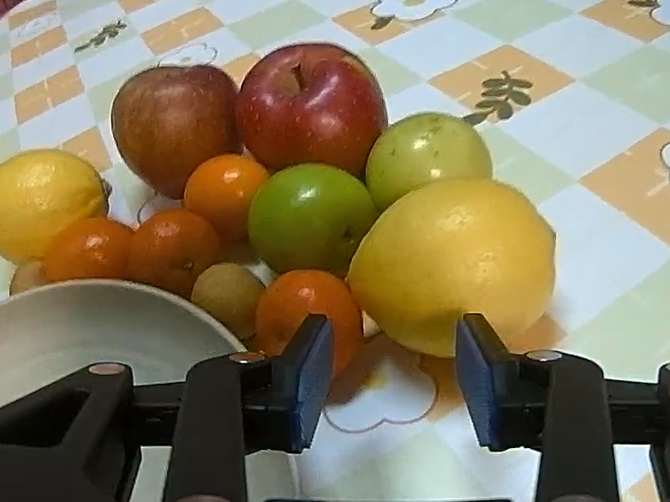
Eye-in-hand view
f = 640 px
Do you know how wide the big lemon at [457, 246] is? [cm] 5.9 cm
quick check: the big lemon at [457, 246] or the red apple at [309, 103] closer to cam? The big lemon
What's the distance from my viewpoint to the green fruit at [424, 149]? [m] 0.236 m
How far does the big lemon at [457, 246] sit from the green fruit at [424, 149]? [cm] 6.2 cm
